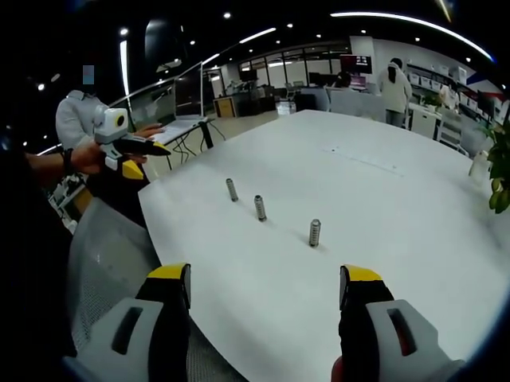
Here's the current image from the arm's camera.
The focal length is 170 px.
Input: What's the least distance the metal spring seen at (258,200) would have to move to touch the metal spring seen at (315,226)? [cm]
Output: 10 cm
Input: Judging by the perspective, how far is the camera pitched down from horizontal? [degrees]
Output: 36°
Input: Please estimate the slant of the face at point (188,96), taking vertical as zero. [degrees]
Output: 12°
